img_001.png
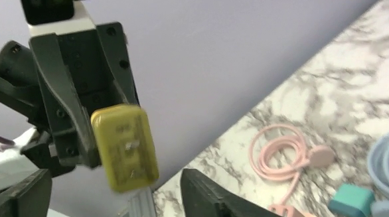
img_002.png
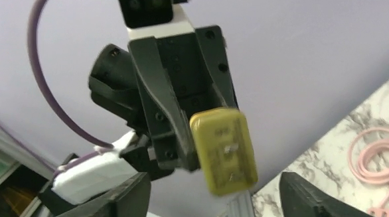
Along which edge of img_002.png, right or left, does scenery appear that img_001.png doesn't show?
left

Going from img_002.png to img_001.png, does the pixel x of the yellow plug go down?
yes

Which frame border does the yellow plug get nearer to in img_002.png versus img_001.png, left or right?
right

